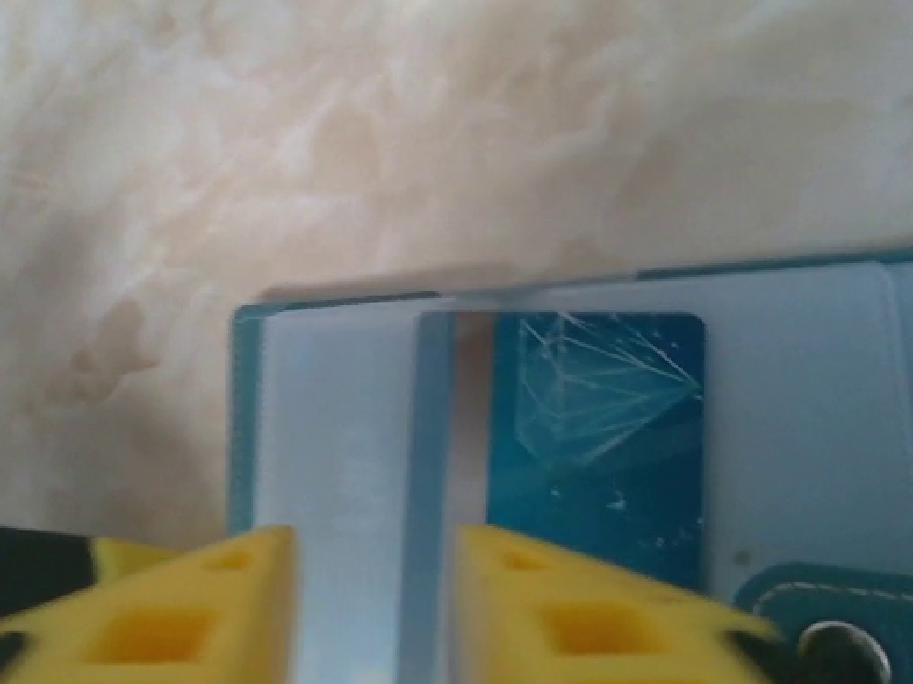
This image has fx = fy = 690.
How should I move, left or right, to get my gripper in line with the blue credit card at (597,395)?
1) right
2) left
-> 1)
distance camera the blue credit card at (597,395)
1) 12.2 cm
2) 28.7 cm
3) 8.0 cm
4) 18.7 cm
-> 1)
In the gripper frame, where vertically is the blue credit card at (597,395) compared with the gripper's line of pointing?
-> 0.4 cm up.
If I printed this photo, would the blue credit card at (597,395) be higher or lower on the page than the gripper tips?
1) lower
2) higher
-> 2)
